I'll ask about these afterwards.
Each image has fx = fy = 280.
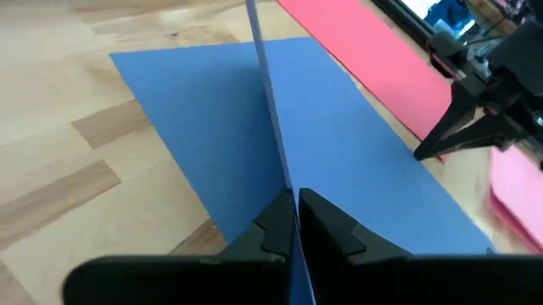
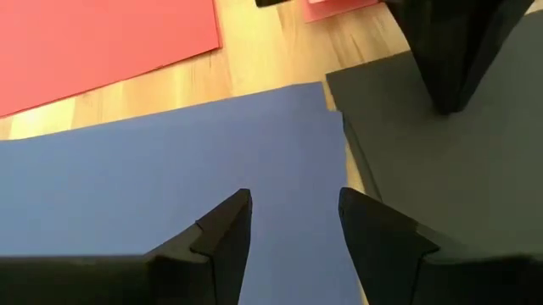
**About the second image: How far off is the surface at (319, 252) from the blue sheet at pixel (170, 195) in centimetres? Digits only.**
9.7

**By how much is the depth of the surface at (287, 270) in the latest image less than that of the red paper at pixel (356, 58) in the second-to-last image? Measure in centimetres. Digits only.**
21.2

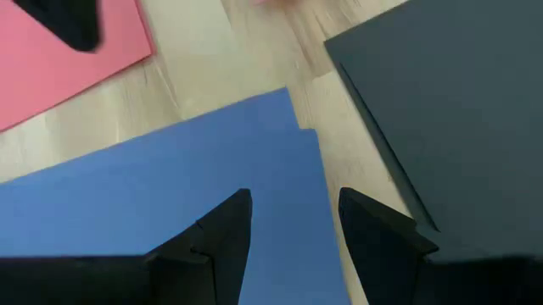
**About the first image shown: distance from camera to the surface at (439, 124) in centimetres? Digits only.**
27.7

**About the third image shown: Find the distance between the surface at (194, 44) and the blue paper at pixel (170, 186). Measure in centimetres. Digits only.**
8.2

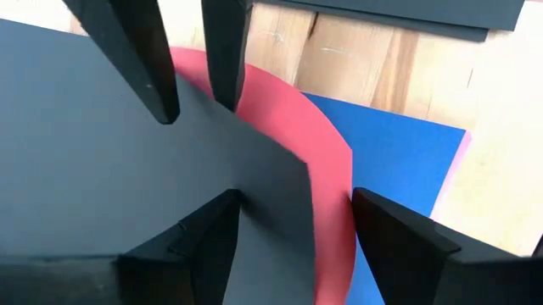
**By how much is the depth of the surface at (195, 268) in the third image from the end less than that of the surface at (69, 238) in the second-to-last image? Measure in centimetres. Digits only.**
10.9

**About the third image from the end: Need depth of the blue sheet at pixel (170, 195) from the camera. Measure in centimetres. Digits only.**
17.2

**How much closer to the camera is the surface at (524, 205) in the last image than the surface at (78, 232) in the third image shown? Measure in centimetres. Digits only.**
2.2

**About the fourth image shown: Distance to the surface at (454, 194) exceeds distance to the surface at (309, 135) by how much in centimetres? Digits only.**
2.9

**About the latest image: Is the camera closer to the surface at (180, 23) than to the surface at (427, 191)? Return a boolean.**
false

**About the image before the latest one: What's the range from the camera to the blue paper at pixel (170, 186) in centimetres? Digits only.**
14.9

